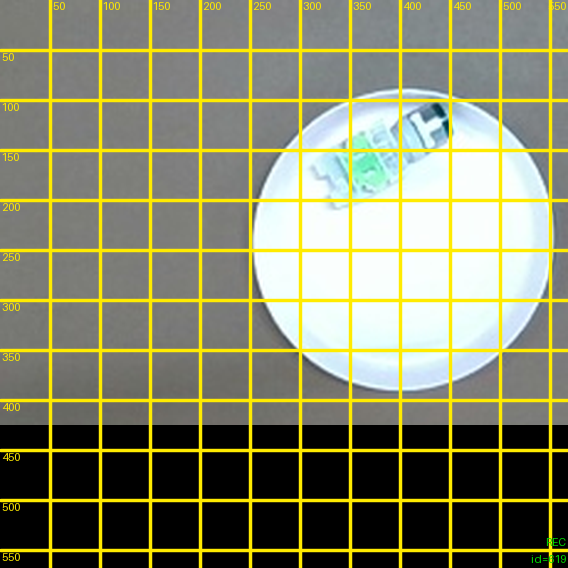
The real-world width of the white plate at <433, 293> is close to 0.186 m.
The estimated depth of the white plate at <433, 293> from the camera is 0.605 m.
